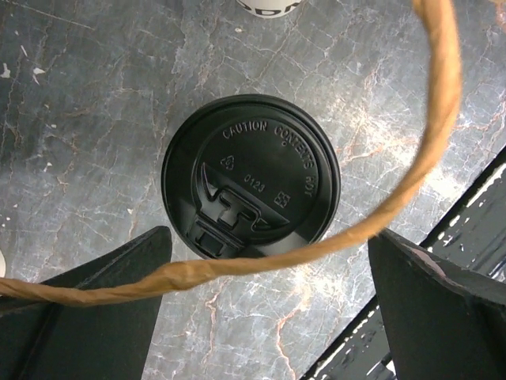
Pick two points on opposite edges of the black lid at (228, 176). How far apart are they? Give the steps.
Physical size ≈ 8.6 cm
Endpoints: (162, 178), (339, 173)
Size in the image = √((339 − 162)² + (178 − 173)²) = 177 px
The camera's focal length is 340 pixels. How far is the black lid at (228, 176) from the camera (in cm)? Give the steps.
Distance = focal length × physical size ÷ size in the image = 340 × 8.6 ÷ 177 = 16.5 cm
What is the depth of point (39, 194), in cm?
28.1
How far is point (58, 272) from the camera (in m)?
0.295
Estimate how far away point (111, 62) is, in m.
0.263
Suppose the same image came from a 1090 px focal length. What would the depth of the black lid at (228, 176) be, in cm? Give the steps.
Distance = focal length × physical size ÷ size in the image = 1090 × 8.6 ÷ 177 = 53.0 cm
